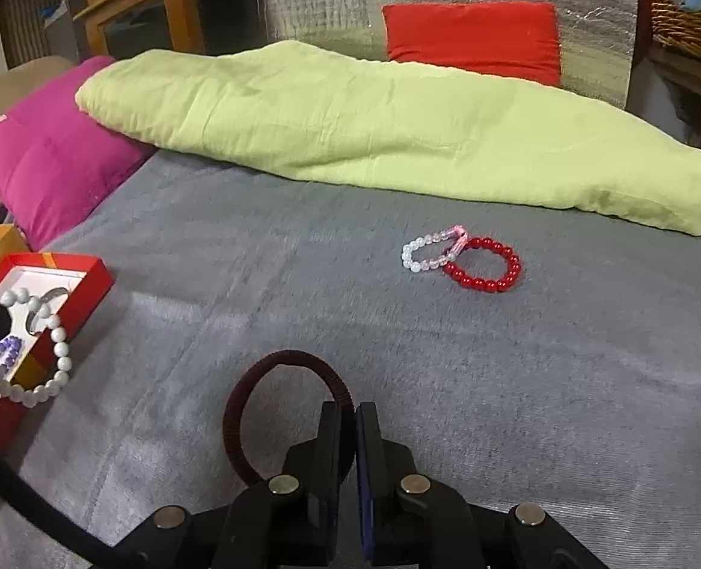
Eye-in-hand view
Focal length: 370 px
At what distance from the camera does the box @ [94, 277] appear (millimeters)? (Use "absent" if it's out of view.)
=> 282 mm.
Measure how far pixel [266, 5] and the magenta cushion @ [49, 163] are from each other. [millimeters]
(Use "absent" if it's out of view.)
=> 749 mm.
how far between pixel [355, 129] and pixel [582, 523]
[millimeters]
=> 400 mm.
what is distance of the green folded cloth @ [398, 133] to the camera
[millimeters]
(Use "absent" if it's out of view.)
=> 377 mm.
